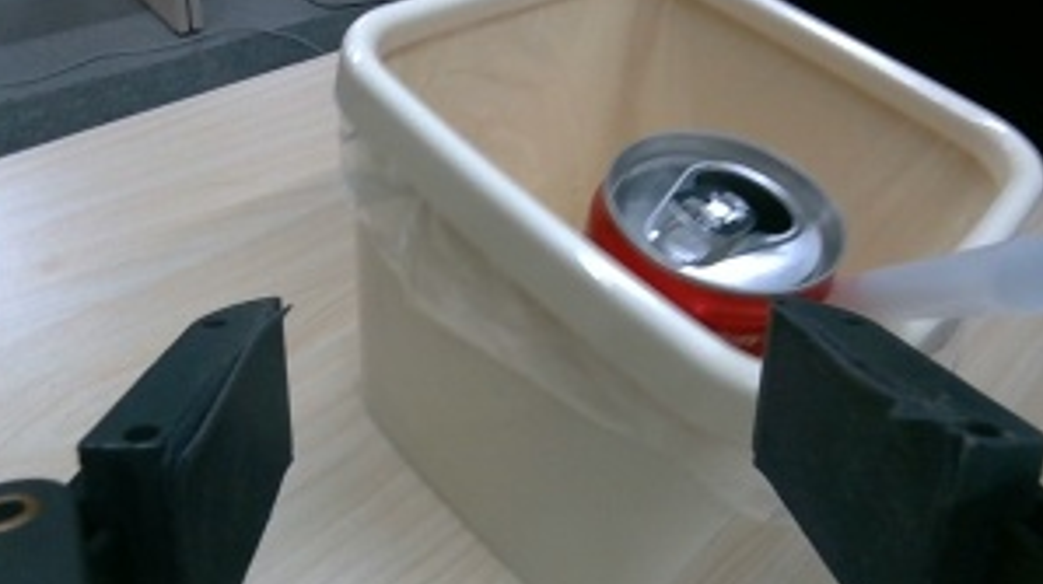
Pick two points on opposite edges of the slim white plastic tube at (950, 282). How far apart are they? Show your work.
Real span ≈ 1.0 cm
Edges: (949, 257), (952, 317)
Apparent span = sqrt((952 - 949)^2 + (317 - 257)^2) = 60 px
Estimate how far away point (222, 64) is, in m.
1.60
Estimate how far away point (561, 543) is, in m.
0.23
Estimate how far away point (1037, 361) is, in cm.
37.3
